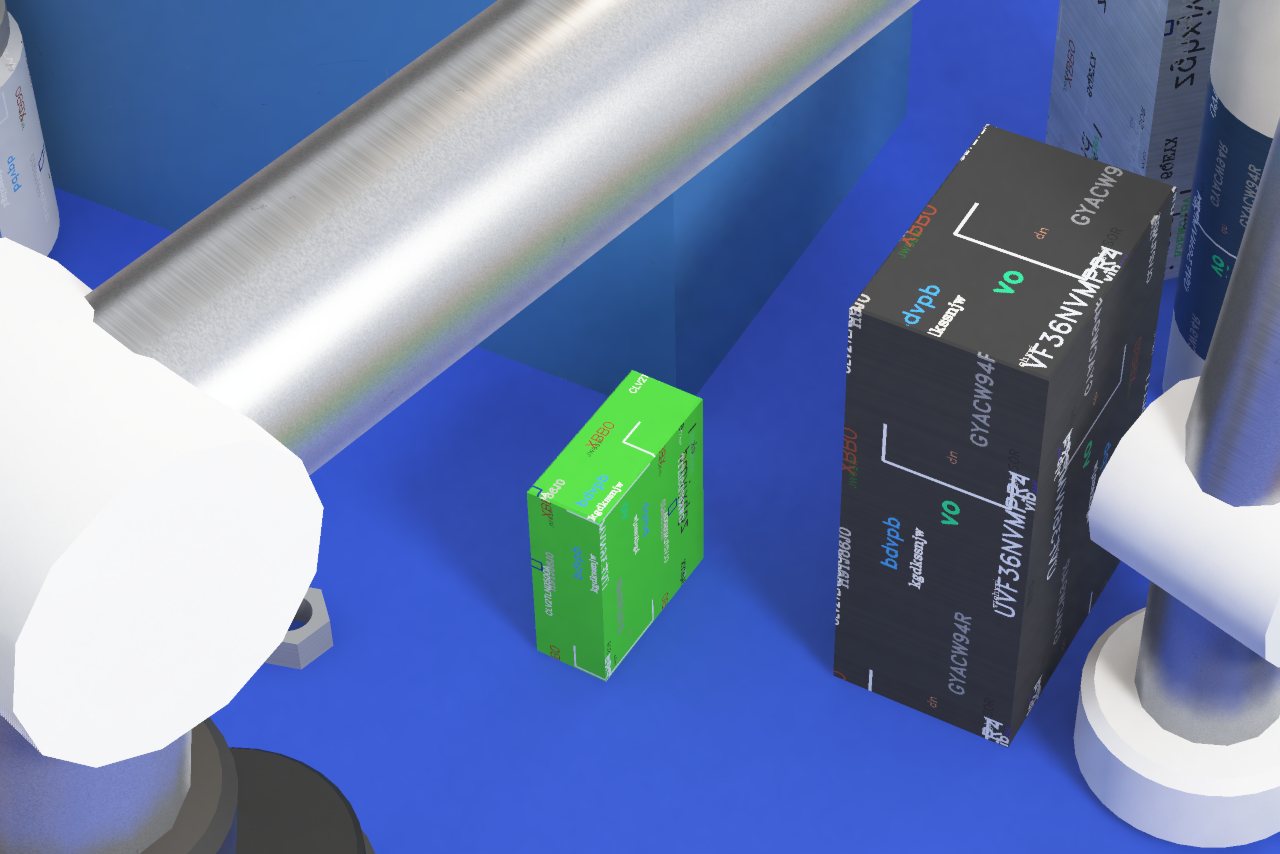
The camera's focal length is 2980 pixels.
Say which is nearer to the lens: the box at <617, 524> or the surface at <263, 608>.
The surface at <263, 608>
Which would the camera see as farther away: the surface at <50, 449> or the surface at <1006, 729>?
The surface at <1006, 729>
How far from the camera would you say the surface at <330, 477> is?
About 1.090 metres
